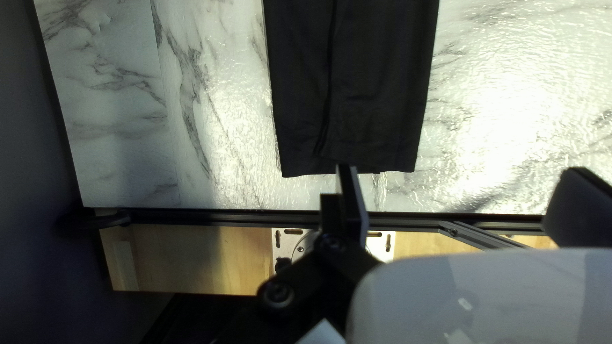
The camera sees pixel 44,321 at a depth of 51 cm.
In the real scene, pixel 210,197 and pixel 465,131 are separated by 37 cm, point to point.
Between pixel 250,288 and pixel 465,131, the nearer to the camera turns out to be pixel 465,131.
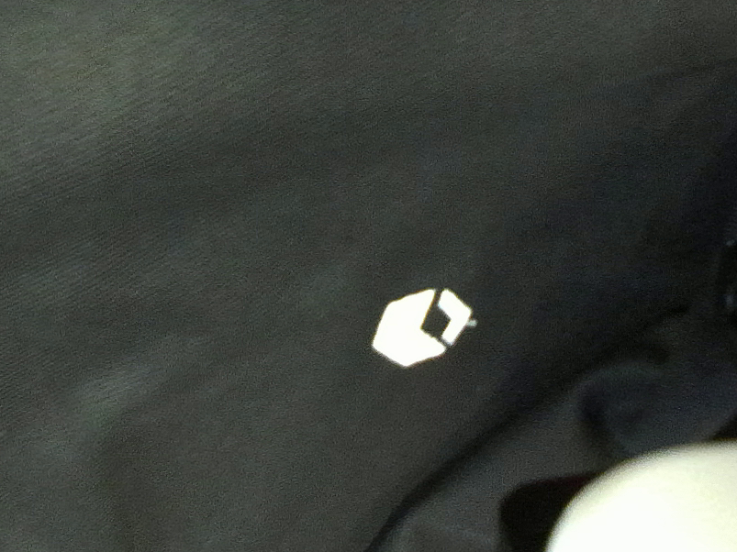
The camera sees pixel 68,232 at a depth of 16 cm.
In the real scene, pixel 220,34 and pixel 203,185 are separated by 3 cm, point to point.
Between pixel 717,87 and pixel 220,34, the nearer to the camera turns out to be pixel 220,34.
